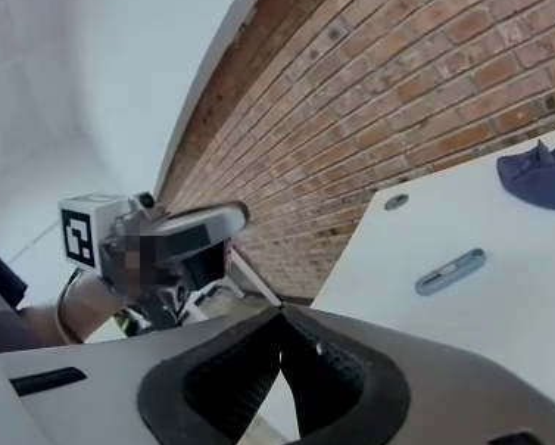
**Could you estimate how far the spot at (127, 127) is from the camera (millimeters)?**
1278 mm.

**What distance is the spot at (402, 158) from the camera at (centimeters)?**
58 cm.

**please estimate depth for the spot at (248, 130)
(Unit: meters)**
0.86 m.

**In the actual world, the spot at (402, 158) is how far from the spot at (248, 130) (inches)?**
24 in.

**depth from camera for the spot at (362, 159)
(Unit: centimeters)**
66 cm.

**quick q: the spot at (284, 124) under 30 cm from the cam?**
No.

